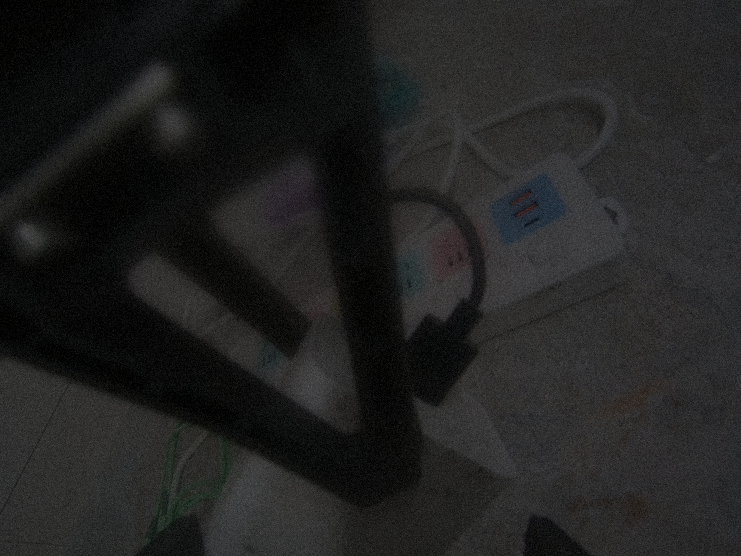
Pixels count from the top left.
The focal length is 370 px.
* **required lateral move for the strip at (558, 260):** Right.
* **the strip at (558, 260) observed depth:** 0.19 m.
